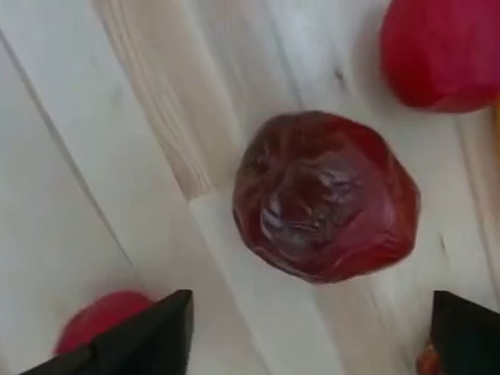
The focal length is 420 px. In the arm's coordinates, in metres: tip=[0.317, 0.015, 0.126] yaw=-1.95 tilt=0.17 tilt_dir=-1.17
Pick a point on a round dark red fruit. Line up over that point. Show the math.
Round dark red fruit: at (326, 196)
Spot straight below the gripper: (278, 238)
Offset right in the picture: about 0.020 m
Offset up in the picture: about 0.019 m
Picture right, in the arm's axes = (cos(yaw), sin(yaw)) = (cos(-1.95), sin(-1.95)) = (-0.370, -0.929)
Picture up, in the arm's axes = (-sin(yaw), cos(yaw)) = (0.929, -0.370)
Move = offset right * picture right + offset up * picture up = 0.020 * (-0.370, -0.929) + 0.019 * (0.929, -0.370) = (0.010, -0.026) m
Goal = tip + move = (0.317, 0.015) + (0.010, -0.026) = (0.327, -0.011) m
Distance to move = sqrt(0.010^2 + (-0.026)^2) = 0.028 m
Lined up before moving (within 0.02 m)? 0.028 >= 0.02, so no
